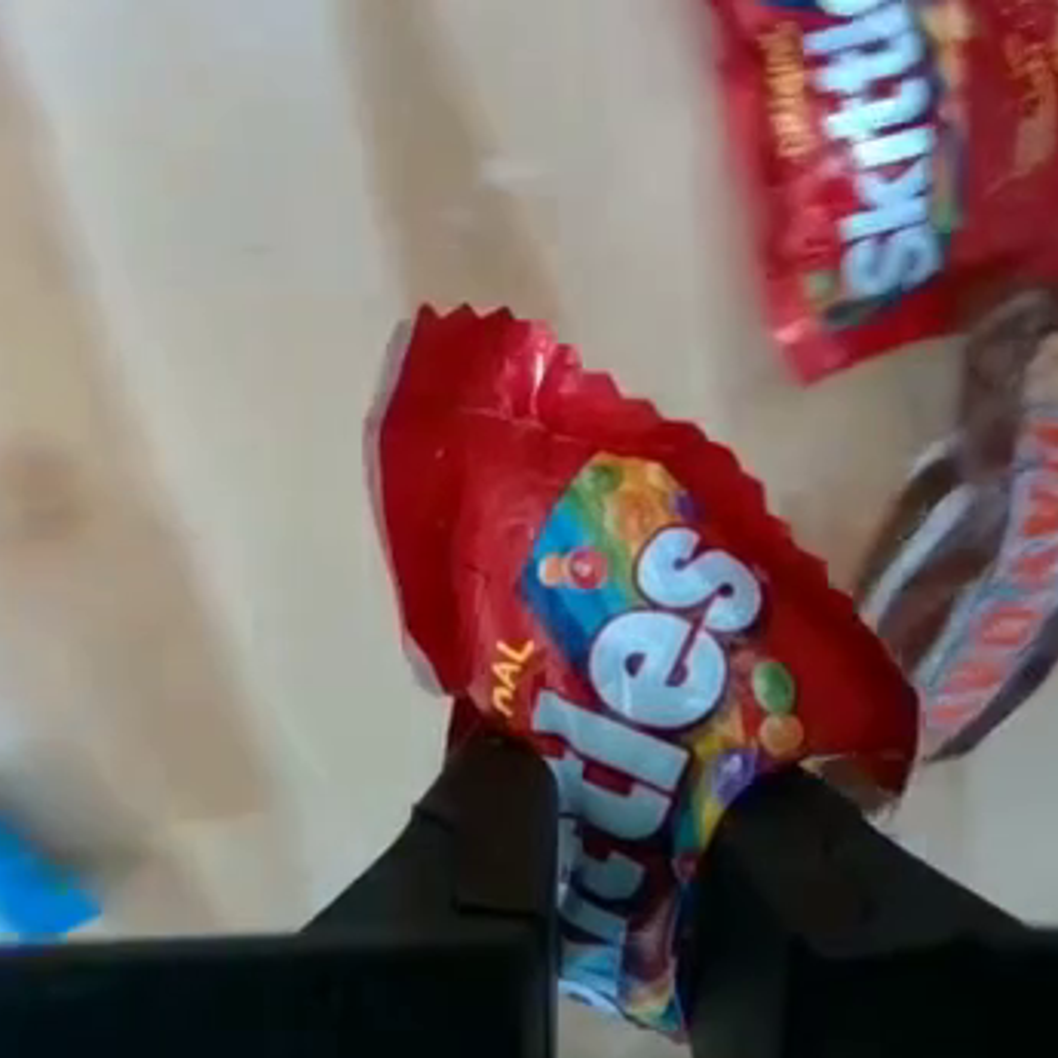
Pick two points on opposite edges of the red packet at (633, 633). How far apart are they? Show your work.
True size ≈ 3.3 cm
Endpoints: (473, 705), (809, 555)
Apparent size = √((809 - 473)² + (705 - 555)²) = 368 px
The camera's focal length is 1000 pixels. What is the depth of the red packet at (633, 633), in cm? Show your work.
Distance = focal length · true size / apparent size = 1000 · 3.3 / 368 = 9.0 cm
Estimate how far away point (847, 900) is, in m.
0.06
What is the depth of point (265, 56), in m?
0.13
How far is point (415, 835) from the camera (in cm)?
7.2
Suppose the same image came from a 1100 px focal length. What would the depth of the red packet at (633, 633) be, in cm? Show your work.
Distance = focal length · true size / apparent size = 1100 · 3.3 / 368 = 9.9 cm
